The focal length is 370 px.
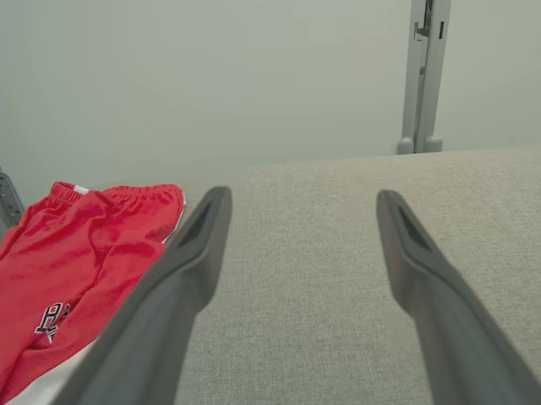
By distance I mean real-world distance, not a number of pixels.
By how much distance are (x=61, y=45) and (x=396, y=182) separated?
0.74 m

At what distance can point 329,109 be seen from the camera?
2.709ft

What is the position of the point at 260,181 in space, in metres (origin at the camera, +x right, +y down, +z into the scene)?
(-0.012, -0.027, 0.458)

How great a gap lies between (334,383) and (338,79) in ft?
2.27

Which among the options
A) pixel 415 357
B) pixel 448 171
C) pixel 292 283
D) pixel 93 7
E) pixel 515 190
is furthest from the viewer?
pixel 93 7

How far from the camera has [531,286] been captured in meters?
0.27

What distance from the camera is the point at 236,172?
486 mm

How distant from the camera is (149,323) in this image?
0.07 meters

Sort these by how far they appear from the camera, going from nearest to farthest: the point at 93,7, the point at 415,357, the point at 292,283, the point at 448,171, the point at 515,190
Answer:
the point at 415,357
the point at 292,283
the point at 515,190
the point at 448,171
the point at 93,7

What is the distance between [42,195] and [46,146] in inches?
5.35

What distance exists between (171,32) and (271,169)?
44.7cm

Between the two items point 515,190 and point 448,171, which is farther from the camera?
point 448,171

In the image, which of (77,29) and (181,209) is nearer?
(181,209)

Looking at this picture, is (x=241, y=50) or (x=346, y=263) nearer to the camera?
(x=346, y=263)

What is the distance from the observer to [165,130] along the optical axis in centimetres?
85.1

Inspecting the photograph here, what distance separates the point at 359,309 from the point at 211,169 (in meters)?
0.68

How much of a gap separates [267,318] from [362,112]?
2.187ft

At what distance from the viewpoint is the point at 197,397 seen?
23.2 cm

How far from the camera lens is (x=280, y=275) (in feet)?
1.01

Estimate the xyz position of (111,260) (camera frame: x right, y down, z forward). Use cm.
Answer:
(-13.8, 5.0, 32.9)

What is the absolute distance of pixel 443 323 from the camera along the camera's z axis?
6.9cm

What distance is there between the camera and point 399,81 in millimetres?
790

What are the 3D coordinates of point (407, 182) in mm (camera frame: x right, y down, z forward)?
(160, -23, 416)
